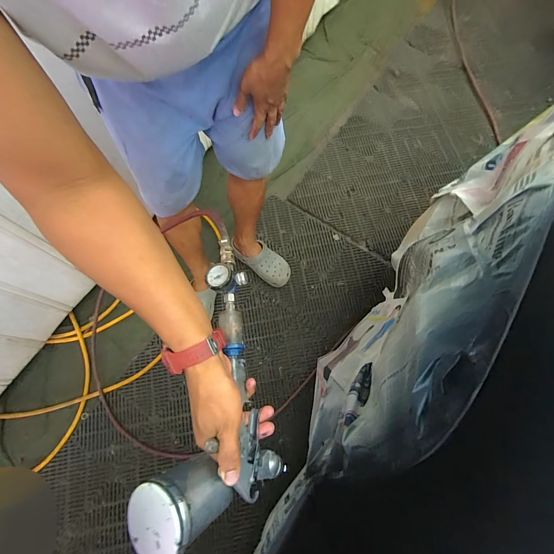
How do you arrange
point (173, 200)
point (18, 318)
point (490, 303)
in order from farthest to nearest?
point (18, 318) > point (173, 200) > point (490, 303)

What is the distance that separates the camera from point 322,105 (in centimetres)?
150.7

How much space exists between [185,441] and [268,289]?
0.610 metres

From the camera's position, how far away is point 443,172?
1337 millimetres

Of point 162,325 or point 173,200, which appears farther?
point 173,200

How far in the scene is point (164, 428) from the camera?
97.4 centimetres

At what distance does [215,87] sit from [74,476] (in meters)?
1.200

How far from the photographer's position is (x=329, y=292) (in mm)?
1165

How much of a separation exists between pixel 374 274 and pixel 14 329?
1.268m

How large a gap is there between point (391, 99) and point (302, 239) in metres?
0.908

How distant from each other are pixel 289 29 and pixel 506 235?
439 mm

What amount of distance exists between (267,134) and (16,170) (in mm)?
539

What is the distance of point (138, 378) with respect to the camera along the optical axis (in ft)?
3.395

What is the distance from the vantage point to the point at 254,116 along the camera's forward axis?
0.618 metres

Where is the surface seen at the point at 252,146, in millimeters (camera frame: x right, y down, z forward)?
(-57, -305, 691)

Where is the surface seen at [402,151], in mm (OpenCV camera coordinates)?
(601, -593, 1388)

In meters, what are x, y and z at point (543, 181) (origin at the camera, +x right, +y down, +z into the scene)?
(0.374, -0.132, 0.404)

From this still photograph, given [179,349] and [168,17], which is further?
[179,349]

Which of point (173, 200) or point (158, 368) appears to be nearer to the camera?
point (173, 200)

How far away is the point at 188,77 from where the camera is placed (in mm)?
528

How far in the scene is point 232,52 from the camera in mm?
508

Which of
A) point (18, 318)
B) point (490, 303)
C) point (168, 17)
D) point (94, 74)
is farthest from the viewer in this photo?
point (18, 318)

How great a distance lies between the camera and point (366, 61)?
5.273 ft
